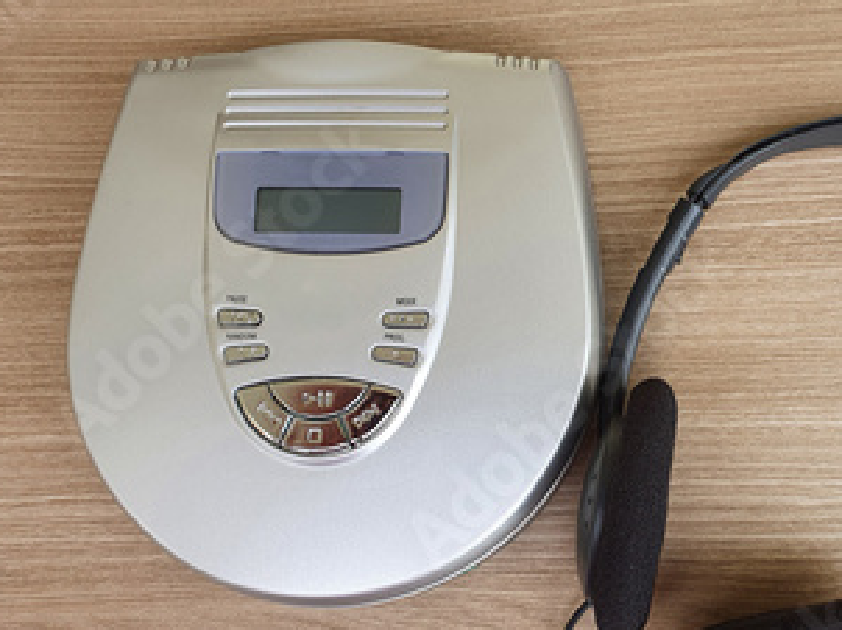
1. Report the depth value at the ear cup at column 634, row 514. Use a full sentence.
The ear cup at column 634, row 514 has a depth from the camera of 12.4 inches.
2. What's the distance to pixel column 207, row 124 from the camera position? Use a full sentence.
Pixel column 207, row 124 has a depth from the camera of 14.1 inches.
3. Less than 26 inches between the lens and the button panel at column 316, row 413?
Yes
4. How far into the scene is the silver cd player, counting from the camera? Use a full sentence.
The silver cd player is at a depth of 13.5 inches.
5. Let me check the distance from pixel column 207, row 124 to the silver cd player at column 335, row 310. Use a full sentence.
Taking depth into account, pixel column 207, row 124 and the silver cd player at column 335, row 310 are 2.5 inches apart.
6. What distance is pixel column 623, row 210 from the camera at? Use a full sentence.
From the lens, pixel column 623, row 210 is about 14.8 inches away.
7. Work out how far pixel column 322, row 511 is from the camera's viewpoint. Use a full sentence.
From the lens, pixel column 322, row 511 is about 13.1 inches away.
